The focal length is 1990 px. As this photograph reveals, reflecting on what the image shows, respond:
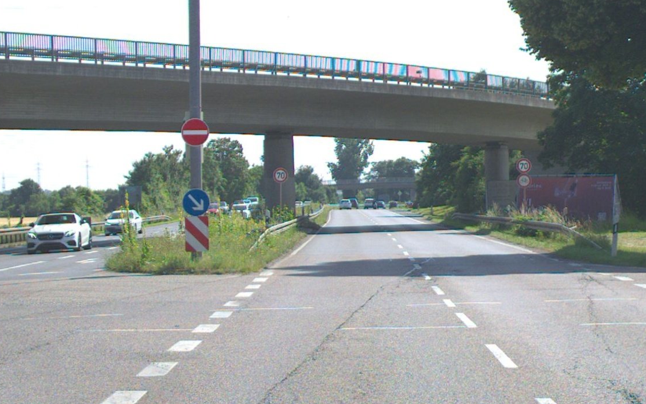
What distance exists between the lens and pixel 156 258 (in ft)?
141

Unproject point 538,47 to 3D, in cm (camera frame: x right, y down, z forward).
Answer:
(609, -435, 5602)

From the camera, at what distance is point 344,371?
703 inches

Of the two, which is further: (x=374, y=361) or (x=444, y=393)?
(x=374, y=361)

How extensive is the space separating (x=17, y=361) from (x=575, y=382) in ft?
18.5

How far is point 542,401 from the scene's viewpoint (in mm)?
15032

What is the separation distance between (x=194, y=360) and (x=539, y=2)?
1383 inches

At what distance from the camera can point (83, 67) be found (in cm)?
7494

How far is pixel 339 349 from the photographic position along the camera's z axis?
20597 millimetres

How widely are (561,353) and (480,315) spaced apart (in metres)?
6.63

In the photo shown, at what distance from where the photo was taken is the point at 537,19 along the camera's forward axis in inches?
2101

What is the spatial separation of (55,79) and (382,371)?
6035cm

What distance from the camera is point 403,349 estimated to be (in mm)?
20499

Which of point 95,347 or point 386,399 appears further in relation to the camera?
point 95,347

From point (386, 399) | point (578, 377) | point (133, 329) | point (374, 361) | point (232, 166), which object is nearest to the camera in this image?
point (386, 399)

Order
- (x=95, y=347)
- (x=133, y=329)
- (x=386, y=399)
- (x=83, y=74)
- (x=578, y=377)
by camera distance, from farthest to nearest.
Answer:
(x=83, y=74) → (x=133, y=329) → (x=95, y=347) → (x=578, y=377) → (x=386, y=399)

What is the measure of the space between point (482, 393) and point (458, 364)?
9.40ft

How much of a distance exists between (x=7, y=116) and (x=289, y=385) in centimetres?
6203

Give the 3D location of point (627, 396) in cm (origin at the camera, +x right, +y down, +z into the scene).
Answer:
(238, 151, 1548)

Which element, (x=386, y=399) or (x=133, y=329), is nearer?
(x=386, y=399)

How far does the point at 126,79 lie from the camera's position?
79736 millimetres

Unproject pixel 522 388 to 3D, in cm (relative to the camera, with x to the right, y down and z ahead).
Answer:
(161, 150, 1604)

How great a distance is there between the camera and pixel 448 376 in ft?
56.5
